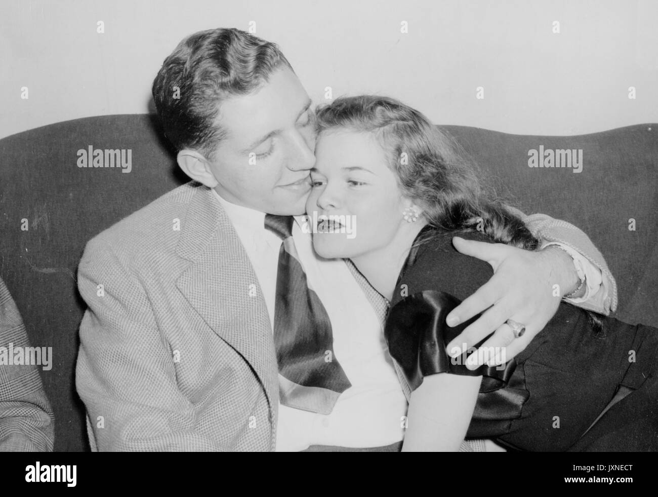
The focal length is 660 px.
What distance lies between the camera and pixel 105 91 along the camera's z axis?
1668 millimetres

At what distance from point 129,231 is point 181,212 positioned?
0.12 m

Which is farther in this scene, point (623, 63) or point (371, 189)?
point (623, 63)

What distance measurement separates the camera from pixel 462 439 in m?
1.21

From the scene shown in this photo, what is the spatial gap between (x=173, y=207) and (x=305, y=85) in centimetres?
53

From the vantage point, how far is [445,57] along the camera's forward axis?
1.75 metres

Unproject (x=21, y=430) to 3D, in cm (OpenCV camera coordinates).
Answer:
(-60, 35, 130)

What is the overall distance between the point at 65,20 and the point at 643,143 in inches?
57.5

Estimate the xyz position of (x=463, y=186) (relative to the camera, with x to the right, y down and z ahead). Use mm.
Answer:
(289, -132, 1421)

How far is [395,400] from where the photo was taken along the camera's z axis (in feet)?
4.67

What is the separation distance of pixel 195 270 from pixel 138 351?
191 mm

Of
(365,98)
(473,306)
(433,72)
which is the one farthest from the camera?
(433,72)

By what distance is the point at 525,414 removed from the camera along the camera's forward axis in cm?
133

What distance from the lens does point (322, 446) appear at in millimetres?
1391

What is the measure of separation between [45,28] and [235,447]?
1.09 m

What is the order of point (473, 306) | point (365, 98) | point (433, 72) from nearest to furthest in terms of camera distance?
point (473, 306), point (365, 98), point (433, 72)

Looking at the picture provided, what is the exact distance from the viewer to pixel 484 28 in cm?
173

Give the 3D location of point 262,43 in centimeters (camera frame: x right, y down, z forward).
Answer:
(-13, -41, 133)

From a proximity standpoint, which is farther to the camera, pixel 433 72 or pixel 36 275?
pixel 433 72

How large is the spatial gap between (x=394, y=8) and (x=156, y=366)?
1.06 meters

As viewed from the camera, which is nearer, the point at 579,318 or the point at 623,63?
the point at 579,318

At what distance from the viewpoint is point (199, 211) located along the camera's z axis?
1406mm

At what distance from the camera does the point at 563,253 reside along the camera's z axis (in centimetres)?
138
